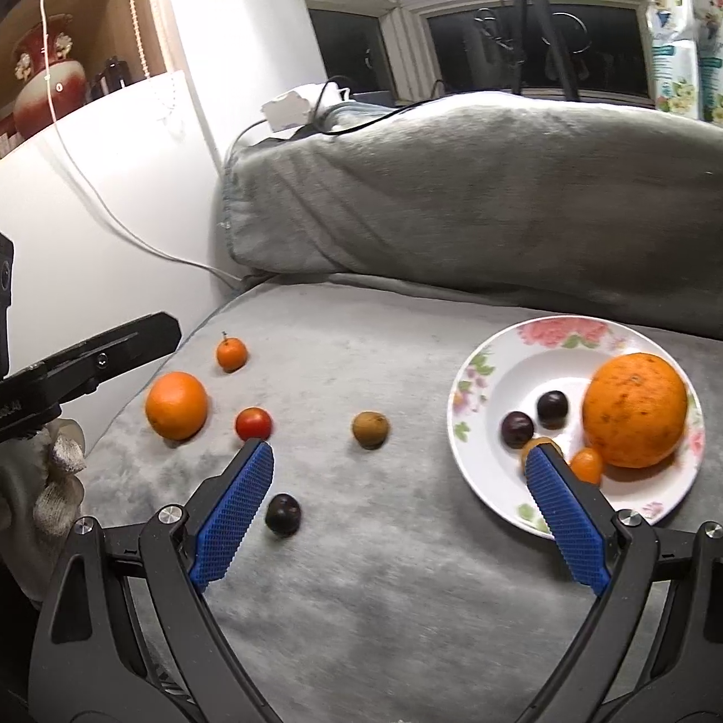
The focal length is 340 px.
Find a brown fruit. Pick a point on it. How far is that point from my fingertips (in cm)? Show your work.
Where the fingertips would meet: pixel (399, 445), depth ≈ 12.9 cm
Brown fruit: pixel (371, 430), depth ≈ 23.8 cm
Ahead = object depth − fingertip depth = 23.8 − 12.9 = 10.9 cm
Right of the fingertips ≈ -1.9 cm
Down from the fingertips ≈ 2.0 cm
Distance = √(ahead² + right² + down²) = √(10.9² + (-1.9)² + 2.0²) = 11.2 cm
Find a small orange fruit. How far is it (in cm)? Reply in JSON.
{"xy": [588, 465], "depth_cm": 16.8}
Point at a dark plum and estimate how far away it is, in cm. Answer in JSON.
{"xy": [283, 514], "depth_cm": 19.4}
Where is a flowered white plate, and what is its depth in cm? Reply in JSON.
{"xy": [512, 511], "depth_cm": 16.0}
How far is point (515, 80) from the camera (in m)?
0.289
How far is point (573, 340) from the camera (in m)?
0.248
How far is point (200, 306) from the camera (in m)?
0.460
